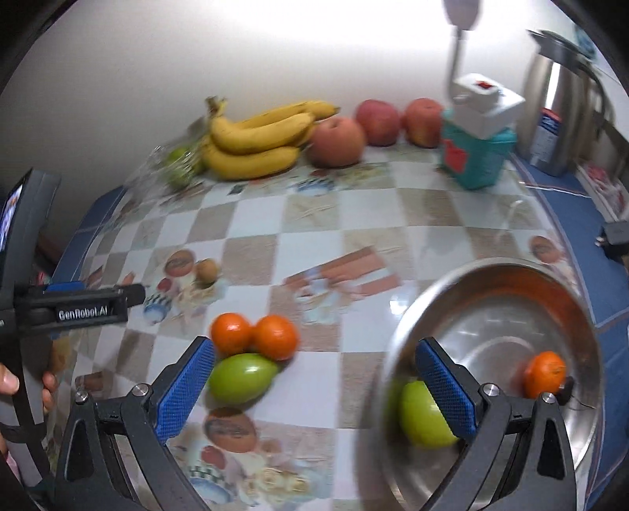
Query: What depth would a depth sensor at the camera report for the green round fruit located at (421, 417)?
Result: ~118 millimeters
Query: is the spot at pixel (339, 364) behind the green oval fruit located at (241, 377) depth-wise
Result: Yes
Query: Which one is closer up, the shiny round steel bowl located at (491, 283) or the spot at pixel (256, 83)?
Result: The shiny round steel bowl located at (491, 283)
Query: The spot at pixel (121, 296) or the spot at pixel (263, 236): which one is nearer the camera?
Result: The spot at pixel (121, 296)
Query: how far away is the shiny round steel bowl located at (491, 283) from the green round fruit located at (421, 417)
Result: ~127 millimeters
